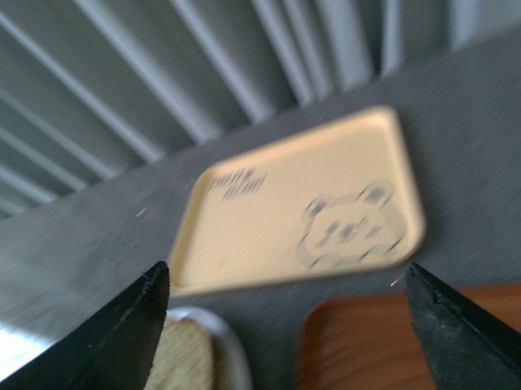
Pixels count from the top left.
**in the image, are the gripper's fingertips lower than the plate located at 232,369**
No.

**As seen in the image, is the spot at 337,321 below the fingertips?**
Yes.

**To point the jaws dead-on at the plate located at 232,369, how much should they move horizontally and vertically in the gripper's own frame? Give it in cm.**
Shift 3.2 centimeters to the left and 18.8 centimeters down.

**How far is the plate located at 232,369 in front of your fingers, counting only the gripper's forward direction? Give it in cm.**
That'd be 8.5 centimeters.

